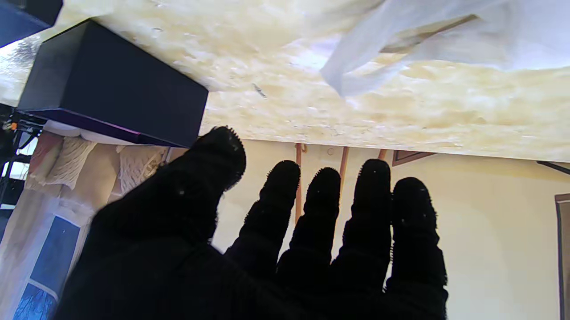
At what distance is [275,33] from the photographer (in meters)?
0.17

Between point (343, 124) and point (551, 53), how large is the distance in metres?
0.21

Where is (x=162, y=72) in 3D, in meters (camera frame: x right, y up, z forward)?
(-0.122, 0.092, 0.245)

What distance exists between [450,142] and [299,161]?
28.5 cm

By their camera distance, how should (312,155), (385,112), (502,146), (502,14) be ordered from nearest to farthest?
(502,14), (385,112), (502,146), (312,155)

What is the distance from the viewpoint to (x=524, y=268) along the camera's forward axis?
32.1 centimetres

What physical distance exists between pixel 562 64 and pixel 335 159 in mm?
370

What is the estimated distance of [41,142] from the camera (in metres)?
0.97

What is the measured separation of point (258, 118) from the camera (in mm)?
376

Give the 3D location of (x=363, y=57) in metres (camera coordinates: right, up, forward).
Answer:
(0.055, 0.073, 0.167)

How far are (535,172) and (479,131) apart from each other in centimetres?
17.0

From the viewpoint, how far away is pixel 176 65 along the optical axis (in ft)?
0.81

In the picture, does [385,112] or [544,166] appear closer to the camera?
[385,112]

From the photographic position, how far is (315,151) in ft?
1.72

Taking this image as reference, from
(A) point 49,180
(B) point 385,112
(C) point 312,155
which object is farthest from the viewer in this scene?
(A) point 49,180

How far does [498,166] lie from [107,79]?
0.51 metres

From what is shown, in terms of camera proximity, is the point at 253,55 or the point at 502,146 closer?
the point at 253,55

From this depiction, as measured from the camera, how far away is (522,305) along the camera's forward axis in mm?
310

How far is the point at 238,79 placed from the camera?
25.4 centimetres

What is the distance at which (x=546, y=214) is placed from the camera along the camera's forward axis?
0.33 m

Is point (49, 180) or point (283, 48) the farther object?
point (49, 180)

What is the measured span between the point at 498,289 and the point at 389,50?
0.37 metres

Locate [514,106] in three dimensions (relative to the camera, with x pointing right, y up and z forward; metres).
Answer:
(0.199, 0.049, 0.206)
